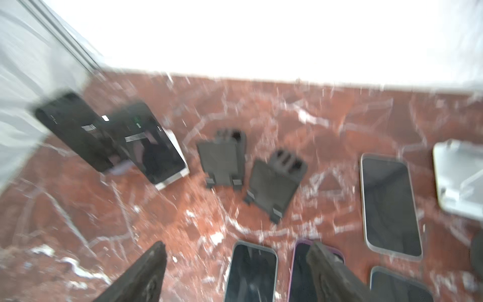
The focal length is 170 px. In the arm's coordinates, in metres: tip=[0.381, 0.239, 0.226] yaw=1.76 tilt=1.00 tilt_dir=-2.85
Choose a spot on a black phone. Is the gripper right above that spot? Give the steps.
Black phone: pixel (395, 287)
Where the gripper would land: (254, 253)
Error right in the picture ≈ 0.188 m
Error up in the picture ≈ -0.040 m
Picture right, in the arm's axes = (cos(yaw), sin(yaw)) = (cos(1.76), sin(1.76)) = (-0.188, 0.982)
Picture up, in the arm's axes = (-sin(yaw), cos(yaw)) = (-0.982, -0.188)
Move = error right × picture right + error up × picture up = 0.188 × (-0.188, 0.982) + (-0.040) × (-0.982, -0.188) = (0.004, 0.192) m
Target = tip + move = (0.381, 0.239) + (0.004, 0.192) = (0.385, 0.431) m
Length of the move = √(0.004² + 0.192²) = 0.192 m
Lined up (within 0.02 m)? 0.192 ≥ 0.02, so no
